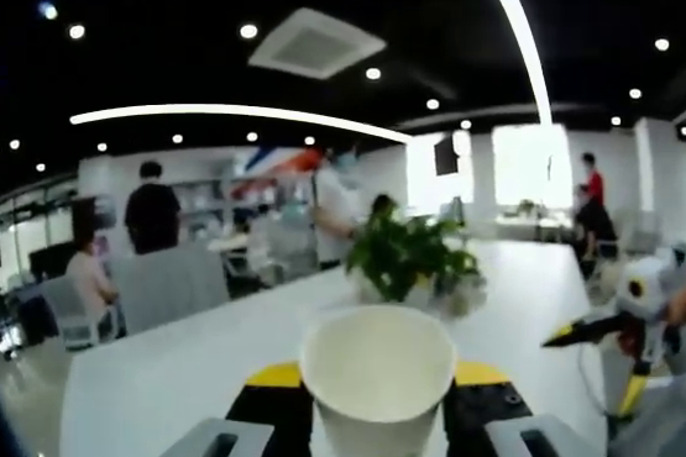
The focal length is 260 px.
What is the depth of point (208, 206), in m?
4.214
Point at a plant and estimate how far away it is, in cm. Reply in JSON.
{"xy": [397, 255], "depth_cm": 67.4}
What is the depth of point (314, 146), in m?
5.971
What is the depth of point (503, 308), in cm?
73.1
